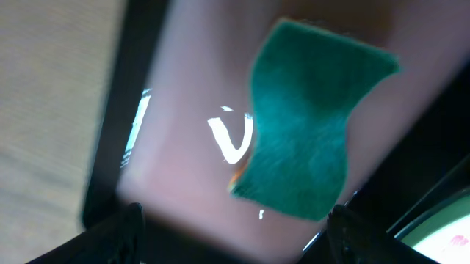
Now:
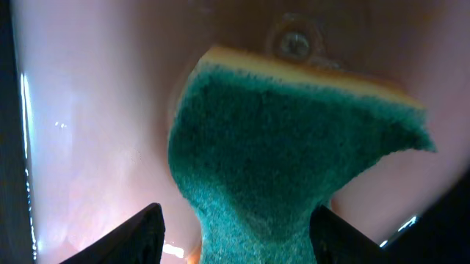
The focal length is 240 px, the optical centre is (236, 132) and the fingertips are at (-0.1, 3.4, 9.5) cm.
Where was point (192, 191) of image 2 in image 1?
[258, 97]
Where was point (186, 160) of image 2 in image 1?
[261, 76]
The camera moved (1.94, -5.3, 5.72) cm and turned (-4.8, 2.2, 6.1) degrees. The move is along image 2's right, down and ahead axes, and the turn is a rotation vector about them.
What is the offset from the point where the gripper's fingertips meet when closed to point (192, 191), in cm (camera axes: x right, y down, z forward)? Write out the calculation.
In image 1: (258, 97)
Lens distortion: small
With the camera's turn undone = (258, 97) rotated by (4.8, -2.2, -6.1) degrees = (244, 75)
Parallax in y = 75 - 191 = -116 px
Pixels from centre = 75 - 132 = -57 px
Depth = (focal length * move down - pixels from centre * move ahead) / parallax = (240 * (-5.3) - (-57) * 5.72) / (-116) = (-1272 - (-326.04)) / (-116) = -945.96 / (-116) = 8.2 cm
Right of the camera = (x - centre x) * depth / focal length = (192 - 236) * 8.2 / 240 = -1.5 cm
Down from the camera = (y - centre y) * depth / focal length = (191 - 132) * 8.2 / 240 = 2.0 cm
From the fingertips = (right, down, depth) - fingertips = (-1.5, 2.0, 8.2) - (-0.1, 3.4, 9.5) = (-1.4, -1.4, -1.3) cm
Is that point where the fingertips would close? no
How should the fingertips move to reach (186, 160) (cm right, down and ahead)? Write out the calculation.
In image 1: (261, 76)
Lens distortion: small
With the camera's turn undone = (261, 76) rotated by (4.8, -2.2, -6.1) degrees = (245, 53)
Parallax in y = 53 - 160 = -107 px
Pixels from centre = 53 - 132 = -79 px
Depth = (focal length * move down - pixels from centre * move ahead) / parallax = (240 * (-5.3) - (-79) * 5.72) / (-107) = (-1272 - (-451.88)) / (-107) = -820.12 / (-107) = 7.7 cm
Right of the camera = (x - centre x) * depth / focal length = (186 - 236) * 7.7 / 240 = -1.6 cm
Down from the camera = (y - centre y) * depth / focal length = (160 - 132) * 7.7 / 240 = 0.9 cm
From the fingertips = (right, down, depth) - fingertips = (-1.6, 0.9, 7.7) - (-0.1, 3.4, 9.5) = (-1.5, -2.5, -1.8) cm
Is that point where the fingertips would close? no
